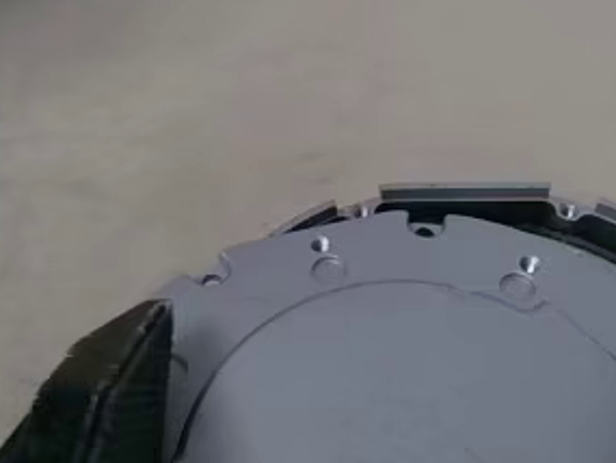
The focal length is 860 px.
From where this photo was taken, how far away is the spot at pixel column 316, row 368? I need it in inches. 4
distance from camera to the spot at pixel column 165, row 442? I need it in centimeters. 9
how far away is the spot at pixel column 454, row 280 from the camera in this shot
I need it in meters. 0.10
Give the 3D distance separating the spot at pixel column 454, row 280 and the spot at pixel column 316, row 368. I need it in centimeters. 2
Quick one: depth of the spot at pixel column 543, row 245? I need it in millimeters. 109
